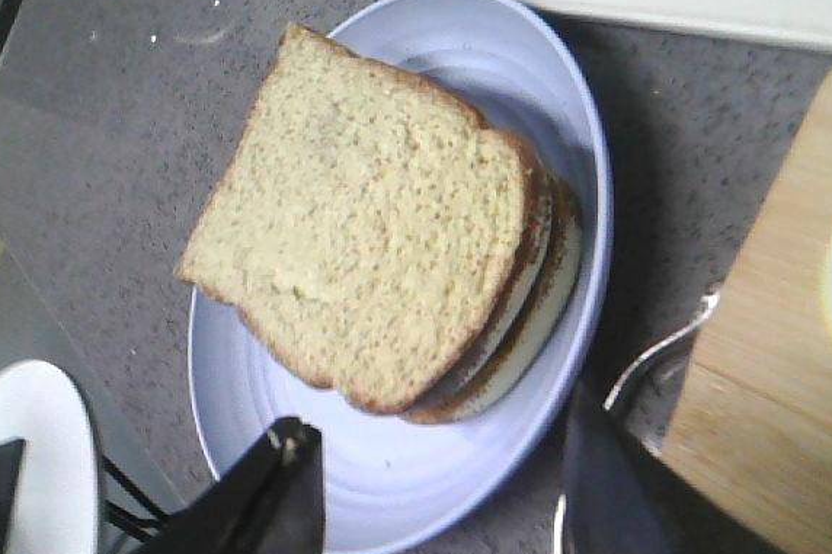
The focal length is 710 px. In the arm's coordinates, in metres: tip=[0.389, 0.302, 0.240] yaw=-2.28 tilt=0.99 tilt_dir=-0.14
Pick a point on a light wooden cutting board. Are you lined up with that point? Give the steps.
Light wooden cutting board: at (783, 431)
Going straight down, the gripper lands at: (705, 511)
Error right in the image ≈ 0.027 m
Error up in the image ≈ 0.016 m
Image right, in the arm's axes = (cos(yaw), sin(yaw)) = (cos(-2.28), sin(-2.28)) = (-0.651, -0.759)
Image up, in the arm's axes = (-sin(yaw), cos(yaw)) = (0.759, -0.651)
Move = error right * image right + error up * image up = 0.027 * (-0.651, -0.759) + 0.016 * (0.759, -0.651) = (-0.005, -0.031) m
Goal = tip + move = (0.389, 0.302) + (-0.005, -0.031) = (0.384, 0.271) m
Distance to move = sqrt((-0.005)^2 + (-0.031)^2) = 0.031 m
Lined up (within 0.02 m)? 0.031 >= 0.02, so no
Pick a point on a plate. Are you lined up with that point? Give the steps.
Plate: at (402, 480)
Going straight down, the gripper lands at: (705, 511)
Error right in the image ≈ -0.108 m
Error up in the image ≈ 0.019 m
Image right, in the arm's axes = (cos(yaw), sin(yaw)) = (cos(-2.28), sin(-2.28)) = (-0.651, -0.759)
Image up, in the arm's axes = (-sin(yaw), cos(yaw)) = (0.759, -0.651)
Move = error right * image right + error up * image up = -0.108 * (-0.651, -0.759) + 0.019 * (0.759, -0.651) = (0.085, 0.070) m
Goal = tip + move = (0.389, 0.302) + (0.085, 0.070) = (0.474, 0.372) m
Distance to move = sqrt(0.085^2 + 0.070^2) = 0.110 m
Lined up (within 0.02 m)? 0.110 >= 0.02, so no
